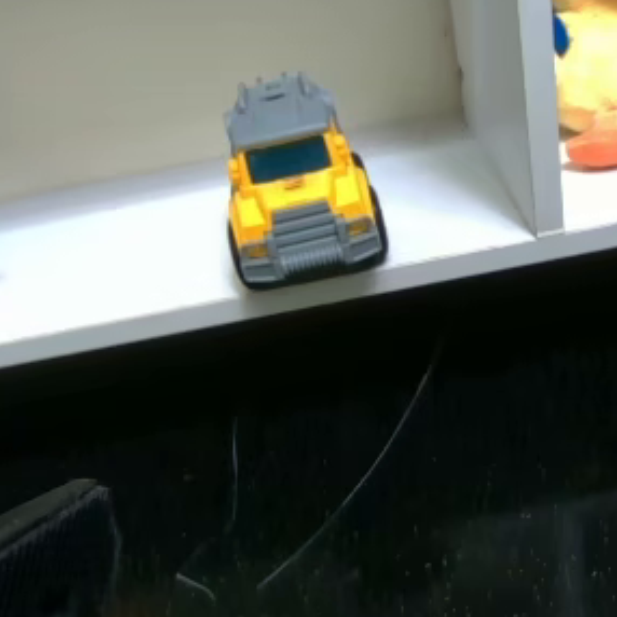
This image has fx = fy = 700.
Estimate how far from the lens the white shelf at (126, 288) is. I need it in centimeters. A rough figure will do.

32 cm

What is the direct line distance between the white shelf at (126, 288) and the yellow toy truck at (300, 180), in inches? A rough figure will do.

4 in

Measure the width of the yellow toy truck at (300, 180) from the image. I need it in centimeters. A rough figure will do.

5 cm

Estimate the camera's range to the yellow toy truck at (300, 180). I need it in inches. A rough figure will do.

11 in

